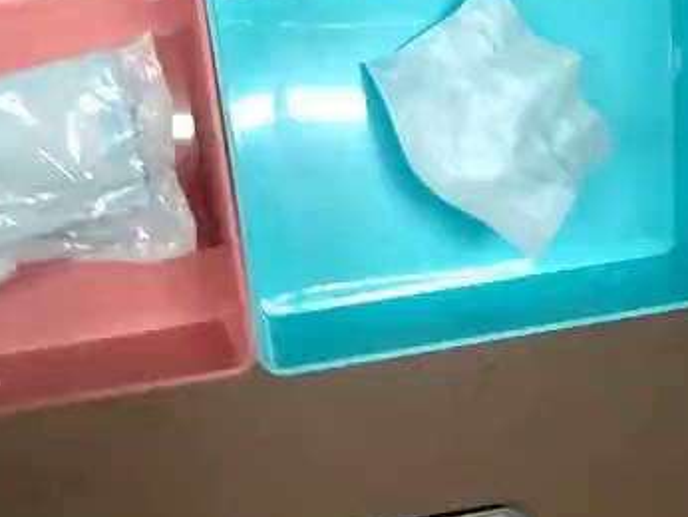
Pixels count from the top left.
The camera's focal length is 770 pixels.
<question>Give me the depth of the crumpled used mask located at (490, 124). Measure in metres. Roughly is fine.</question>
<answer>Roughly 0.52 m.</answer>
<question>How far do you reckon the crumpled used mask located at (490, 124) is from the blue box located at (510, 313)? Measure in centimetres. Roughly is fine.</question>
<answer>I'd say 13 cm.</answer>
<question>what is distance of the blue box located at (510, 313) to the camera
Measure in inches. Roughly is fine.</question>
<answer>About 19 in from the camera.</answer>
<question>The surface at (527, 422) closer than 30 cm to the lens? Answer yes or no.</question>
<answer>No.</answer>
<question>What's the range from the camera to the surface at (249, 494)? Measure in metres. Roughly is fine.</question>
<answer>0.53 m from the camera.</answer>
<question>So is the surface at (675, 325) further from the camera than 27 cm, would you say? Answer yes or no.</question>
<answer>Yes.</answer>
